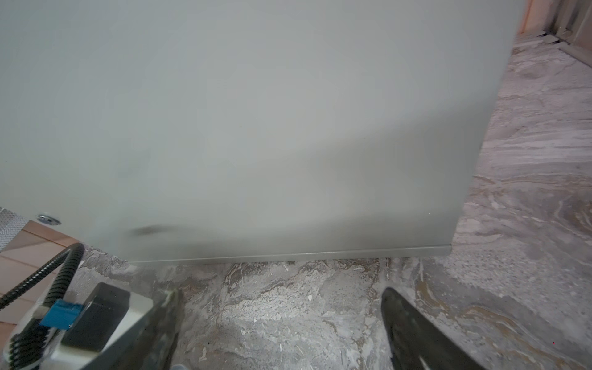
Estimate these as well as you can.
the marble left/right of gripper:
right
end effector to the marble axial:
5.7 centimetres
